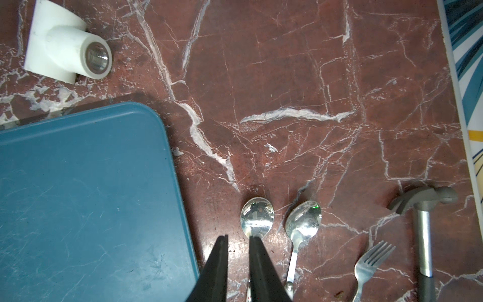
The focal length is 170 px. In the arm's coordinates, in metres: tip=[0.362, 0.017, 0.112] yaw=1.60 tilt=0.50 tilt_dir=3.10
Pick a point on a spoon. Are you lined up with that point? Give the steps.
Spoon: at (257, 215)
Where the gripper would land: (238, 245)
Offset right in the image ≈ 0.022 m
Offset up in the image ≈ -0.008 m (as if seen from straight overhead; perspective puts the point's pixel above the landing spot)
Image right, in the arm's axes = (cos(yaw), sin(yaw)) = (cos(1.60), sin(1.60)) = (-0.029, 1.000)
Image up, in the arm's axes = (-sin(yaw), cos(yaw)) = (-1.000, -0.029)
Move = offset right × image right + offset up × image up = 0.022 × (-0.029, 1.000) + (-0.008) × (-1.000, -0.029) = (0.007, 0.022) m
New position = tip + move = (0.362, 0.017) + (0.007, 0.022) = (0.369, 0.039) m
Distance to move = √(0.007² + 0.022²) = 0.023 m
Lined up (within 0.02 m)? 0.023 ≥ 0.02, so no
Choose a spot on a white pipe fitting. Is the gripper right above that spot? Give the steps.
White pipe fitting: at (66, 51)
Where the gripper would land: (238, 245)
Offset right in the image ≈ -0.153 m
Offset up in the image ≈ 0.132 m
Image right, in the arm's axes = (cos(yaw), sin(yaw)) = (cos(1.60), sin(1.60)) = (-0.029, 1.000)
Image up, in the arm's axes = (-sin(yaw), cos(yaw)) = (-1.000, -0.029)
Move = offset right × image right + offset up × image up = -0.153 × (-0.029, 1.000) + 0.132 × (-1.000, -0.029) = (-0.128, -0.157) m
New position = tip + move = (0.362, 0.017) + (-0.128, -0.157) = (0.234, -0.140) m
Distance to move = √((-0.128)² + (-0.157)²) = 0.203 m
Lined up (within 0.02 m)? 0.203 ≥ 0.02, so no
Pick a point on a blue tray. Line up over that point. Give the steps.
Blue tray: at (96, 240)
Where the gripper would land: (238, 245)
Offset right in the image ≈ -0.149 m
Offset up in the image ≈ -0.041 m (as if seen from straight overhead; perspective puts the point's pixel above the landing spot)
Image right, in the arm's axes = (cos(yaw), sin(yaw)) = (cos(1.60), sin(1.60)) = (-0.029, 1.000)
Image up, in the arm's axes = (-sin(yaw), cos(yaw)) = (-1.000, -0.029)
Move = offset right × image right + offset up × image up = -0.149 × (-0.029, 1.000) + (-0.041) × (-1.000, -0.029) = (0.045, -0.148) m
New position = tip + move = (0.362, 0.017) + (0.045, -0.148) = (0.407, -0.131) m
Distance to move = √(0.045² + (-0.148)²) = 0.155 m
Lined up already (within 0.02 m)? 0.155 ≥ 0.02, so no
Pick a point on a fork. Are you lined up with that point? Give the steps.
Fork: at (368, 263)
Where the gripper would land: (238, 245)
Offset right in the image ≈ 0.157 m
Offset up in the image ≈ -0.069 m
Image right, in the arm's axes = (cos(yaw), sin(yaw)) = (cos(1.60), sin(1.60)) = (-0.029, 1.000)
Image up, in the arm's axes = (-sin(yaw), cos(yaw)) = (-1.000, -0.029)
Move = offset right × image right + offset up × image up = 0.157 × (-0.029, 1.000) + (-0.069) × (-1.000, -0.029) = (0.064, 0.159) m
New position = tip + move = (0.362, 0.017) + (0.064, 0.159) = (0.426, 0.176) m
Distance to move = √(0.064² + 0.159²) = 0.171 m
Lined up (within 0.02 m)? 0.171 ≥ 0.02, so no
